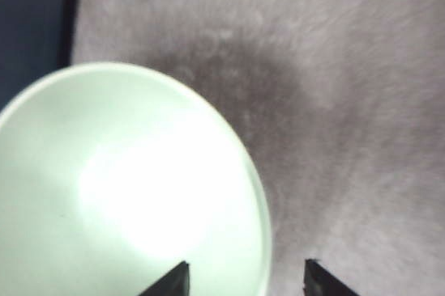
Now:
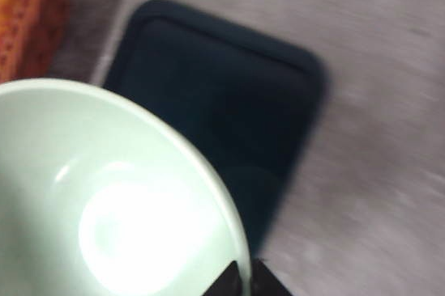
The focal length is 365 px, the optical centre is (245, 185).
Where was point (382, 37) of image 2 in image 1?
out of view
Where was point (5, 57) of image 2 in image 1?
out of view
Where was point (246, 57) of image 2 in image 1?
out of view
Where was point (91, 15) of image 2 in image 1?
out of view
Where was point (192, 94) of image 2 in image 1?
out of view
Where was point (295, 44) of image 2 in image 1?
out of view
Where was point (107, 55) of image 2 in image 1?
out of view
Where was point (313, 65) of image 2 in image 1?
out of view
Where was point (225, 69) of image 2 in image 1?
out of view
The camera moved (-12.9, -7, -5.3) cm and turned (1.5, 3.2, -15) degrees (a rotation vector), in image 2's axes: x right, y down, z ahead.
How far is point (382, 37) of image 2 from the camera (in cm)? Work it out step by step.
Match in image 1: out of view, so can't triangulate
Depth ≈ 24.9 cm
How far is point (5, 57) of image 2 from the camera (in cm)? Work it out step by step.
Match in image 1: out of view, so can't triangulate
Depth ≈ 22.8 cm
